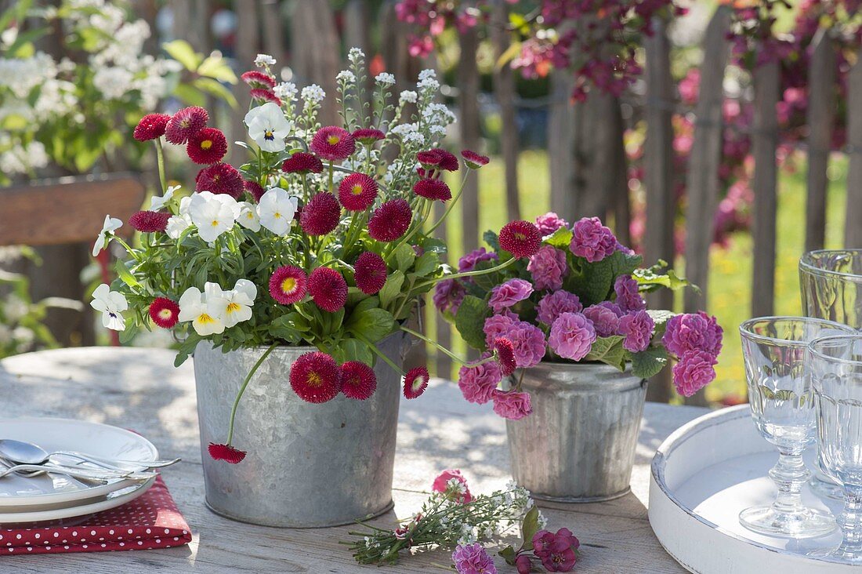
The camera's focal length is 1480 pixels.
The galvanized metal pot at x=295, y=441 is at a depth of 111.7 centimeters.
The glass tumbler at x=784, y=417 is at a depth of 106.8 centimeters.
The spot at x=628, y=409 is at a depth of 118.5 centimeters.
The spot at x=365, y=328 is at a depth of 108.5 centimeters.
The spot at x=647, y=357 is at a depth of 113.5 centimeters.
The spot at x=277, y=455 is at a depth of 112.0 centimeters.
